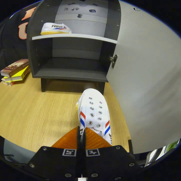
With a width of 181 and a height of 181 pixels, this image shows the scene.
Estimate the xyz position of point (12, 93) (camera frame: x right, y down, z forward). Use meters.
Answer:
(-0.446, 0.013, 0.319)

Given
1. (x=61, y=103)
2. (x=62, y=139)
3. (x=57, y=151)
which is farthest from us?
(x=61, y=103)

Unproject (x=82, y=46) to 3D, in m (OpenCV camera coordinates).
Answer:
(-0.039, -0.325, 0.457)

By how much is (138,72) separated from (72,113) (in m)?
0.28

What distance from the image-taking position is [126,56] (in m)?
0.21

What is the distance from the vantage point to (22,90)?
349 millimetres

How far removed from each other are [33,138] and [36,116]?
10.3 centimetres

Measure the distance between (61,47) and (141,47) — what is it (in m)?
0.47

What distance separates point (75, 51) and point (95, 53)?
13.0 cm

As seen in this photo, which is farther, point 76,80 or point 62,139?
point 76,80

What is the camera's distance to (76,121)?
282 millimetres

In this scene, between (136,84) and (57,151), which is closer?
(57,151)

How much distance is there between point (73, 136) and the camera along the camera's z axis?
0.10m

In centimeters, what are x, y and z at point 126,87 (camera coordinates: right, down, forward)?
(10.3, -1.0, 22.1)

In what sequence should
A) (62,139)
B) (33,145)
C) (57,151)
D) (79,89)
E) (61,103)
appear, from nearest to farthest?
(57,151) → (62,139) → (33,145) → (61,103) → (79,89)

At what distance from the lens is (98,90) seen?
16.87 inches

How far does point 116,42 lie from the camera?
239mm

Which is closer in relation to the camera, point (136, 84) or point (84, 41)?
point (136, 84)

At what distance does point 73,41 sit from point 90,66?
237mm

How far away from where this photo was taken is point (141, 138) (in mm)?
133

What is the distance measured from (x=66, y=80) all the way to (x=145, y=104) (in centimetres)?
42.0

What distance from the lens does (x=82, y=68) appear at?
383mm

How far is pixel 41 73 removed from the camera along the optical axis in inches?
11.60
